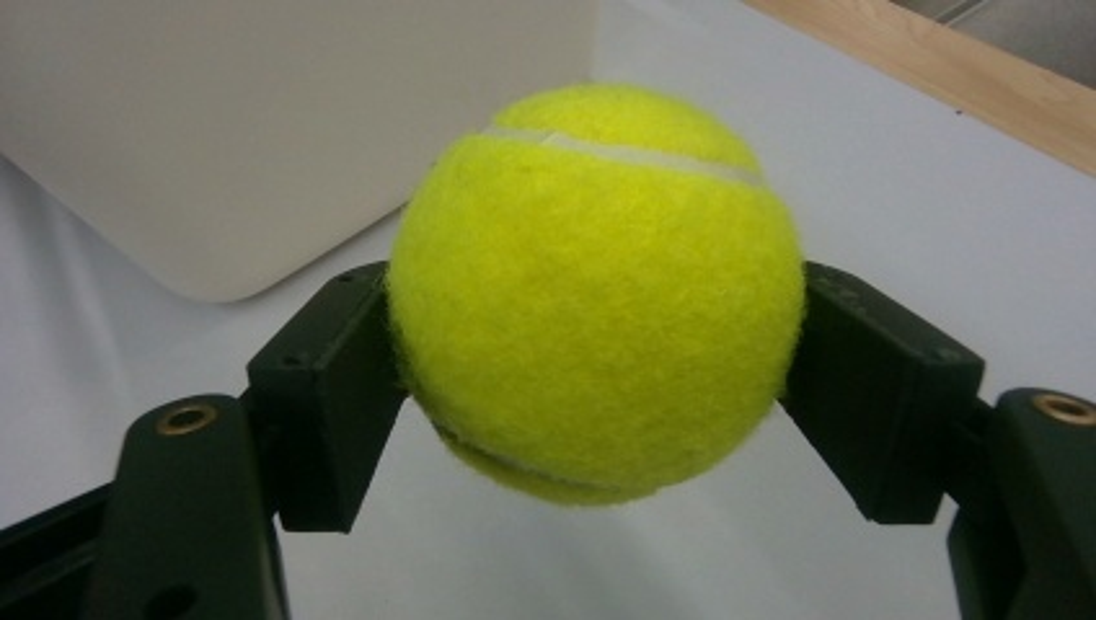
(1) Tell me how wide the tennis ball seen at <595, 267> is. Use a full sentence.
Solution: The tennis ball seen at <595, 267> has a width of 6.1 cm.
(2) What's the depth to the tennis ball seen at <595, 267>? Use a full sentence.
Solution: From the viewpoint of this photo, the tennis ball seen at <595, 267> is 7.1 cm away.
